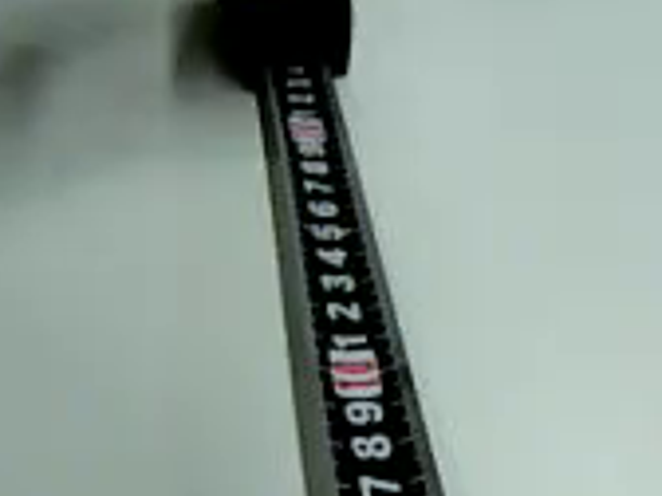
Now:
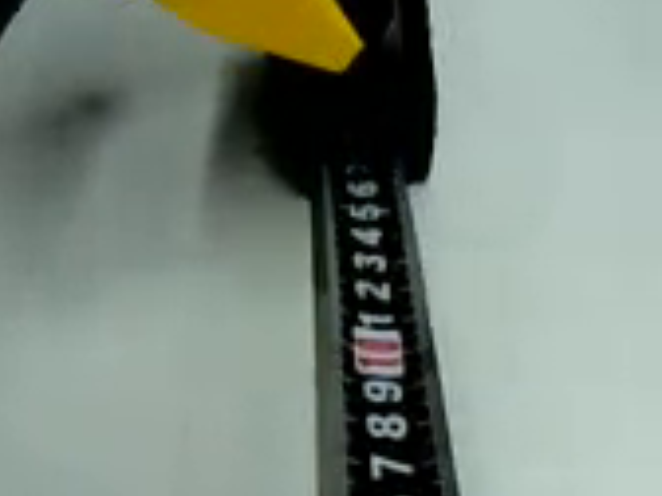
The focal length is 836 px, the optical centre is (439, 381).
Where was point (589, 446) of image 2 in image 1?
[501, 261]
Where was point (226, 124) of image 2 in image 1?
[179, 64]
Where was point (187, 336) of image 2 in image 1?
[168, 217]
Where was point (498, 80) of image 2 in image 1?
[405, 15]
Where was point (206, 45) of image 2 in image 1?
[151, 8]
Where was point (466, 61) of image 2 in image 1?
[377, 3]
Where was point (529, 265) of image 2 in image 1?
[442, 143]
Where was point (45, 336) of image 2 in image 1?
[45, 232]
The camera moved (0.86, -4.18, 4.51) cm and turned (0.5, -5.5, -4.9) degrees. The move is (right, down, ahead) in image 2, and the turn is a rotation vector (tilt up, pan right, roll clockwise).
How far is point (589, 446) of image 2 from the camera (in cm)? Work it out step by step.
Match in image 1: (501, 261)
Lens distortion: small
Corrected for the turn = (501, 261) rotated by (-0.5, 5.5, 4.9) degrees = (592, 276)
Parallax in y = 276 - 446 = -170 px
Pixels from centre = 276 - 381 = -105 px
Depth = (focal length * move down - pixels from centre * move ahead) / parallax = (836 * (-4.18) - (-105) * 4.51) / (-170) = (-3494.48 - (-473.55)) / (-170) = -3020.93 / (-170) = 17.8 cm
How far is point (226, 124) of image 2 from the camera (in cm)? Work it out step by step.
Match in image 1: (179, 64)
Lens distortion: too large to triangulate
Estimated depth: about 25.7 cm
